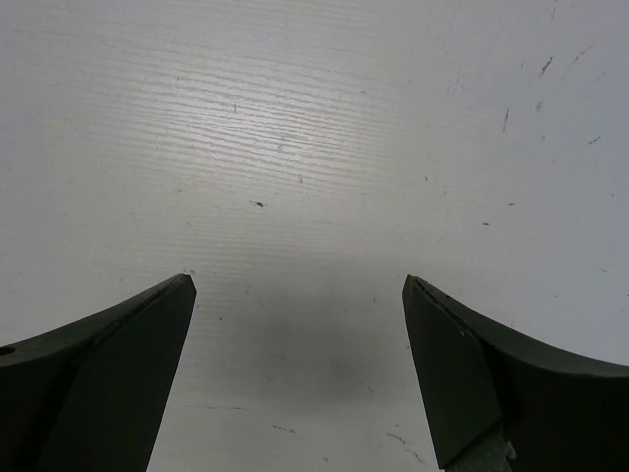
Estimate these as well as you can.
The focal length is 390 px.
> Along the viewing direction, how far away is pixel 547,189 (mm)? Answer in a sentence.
In this image, the depth of pixel 547,189 is roughly 264 millimetres.
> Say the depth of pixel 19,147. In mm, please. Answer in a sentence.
The depth of pixel 19,147 is 236 millimetres.
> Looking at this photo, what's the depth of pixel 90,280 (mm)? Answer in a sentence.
In this image, the depth of pixel 90,280 is roughly 247 millimetres.
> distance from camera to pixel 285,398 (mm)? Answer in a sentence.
Pixel 285,398 lies at roughly 264 millimetres from the camera.
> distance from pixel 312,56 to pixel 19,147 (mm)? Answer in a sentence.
Going straight from pixel 312,56 to pixel 19,147 covers 188 millimetres.
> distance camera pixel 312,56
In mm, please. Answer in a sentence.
Pixel 312,56 lies at roughly 244 millimetres from the camera.
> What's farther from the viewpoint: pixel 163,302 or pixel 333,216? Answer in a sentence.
As for pixel 163,302 and pixel 333,216, the farther away is pixel 333,216.
